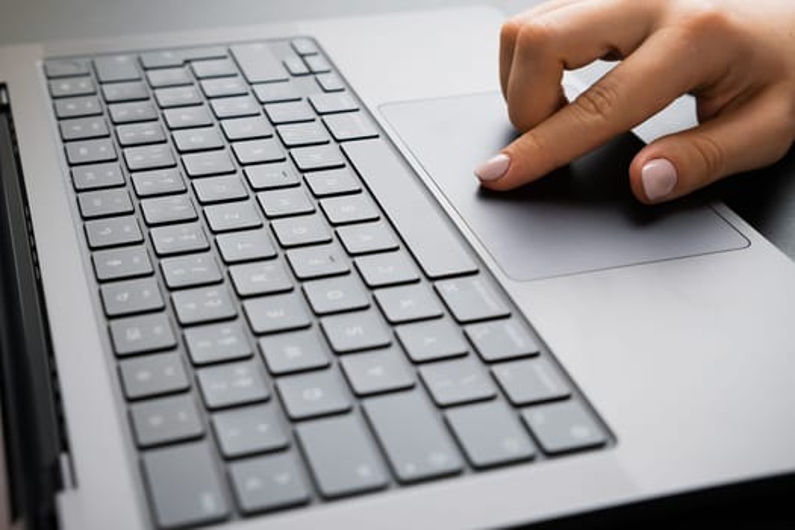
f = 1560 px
The depth of the spot at (46, 309) is 47 cm.
The black keyboard key at (411, 209) lies at roughly 52 cm from the camera.
Looking through the camera, the function key at (564, 427) is about 43 cm away.
The camera is separated from the spot at (321, 188) by 53 cm.
The estimated depth of the spot at (23, 197) from the camera is 53 cm.
The spot at (406, 150) sits 56 cm from the camera.
The segment joining the spot at (46, 309) and the function key at (564, 427) has a length of 16 cm.
